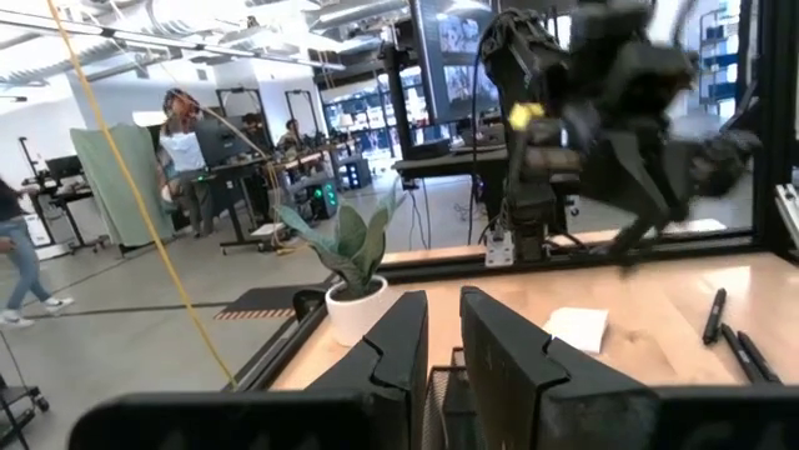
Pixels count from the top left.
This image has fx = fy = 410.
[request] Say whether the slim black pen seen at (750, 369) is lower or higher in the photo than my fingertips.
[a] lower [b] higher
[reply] a
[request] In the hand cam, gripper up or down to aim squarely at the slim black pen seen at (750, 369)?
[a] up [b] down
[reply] b
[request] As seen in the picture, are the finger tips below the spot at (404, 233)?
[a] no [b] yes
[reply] b
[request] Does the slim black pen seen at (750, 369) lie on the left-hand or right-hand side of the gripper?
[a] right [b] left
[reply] a
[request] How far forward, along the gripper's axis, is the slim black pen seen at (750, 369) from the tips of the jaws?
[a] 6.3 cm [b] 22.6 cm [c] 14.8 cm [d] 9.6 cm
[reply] b
